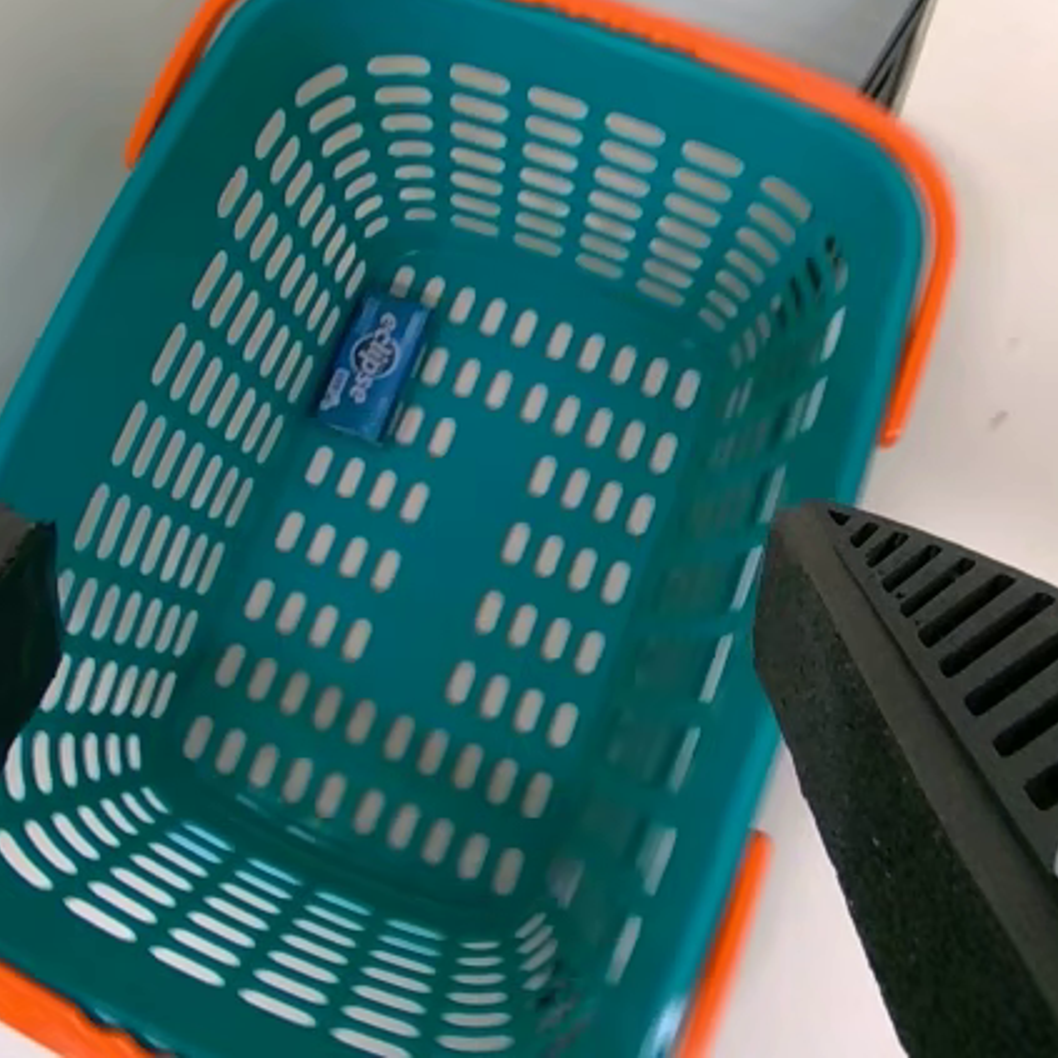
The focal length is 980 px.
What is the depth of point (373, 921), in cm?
41.3
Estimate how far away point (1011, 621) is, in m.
0.089
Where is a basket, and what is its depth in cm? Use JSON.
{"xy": [388, 764], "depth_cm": 46.6}
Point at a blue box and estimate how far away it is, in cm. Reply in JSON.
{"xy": [371, 363], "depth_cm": 49.7}
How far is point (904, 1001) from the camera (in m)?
0.078
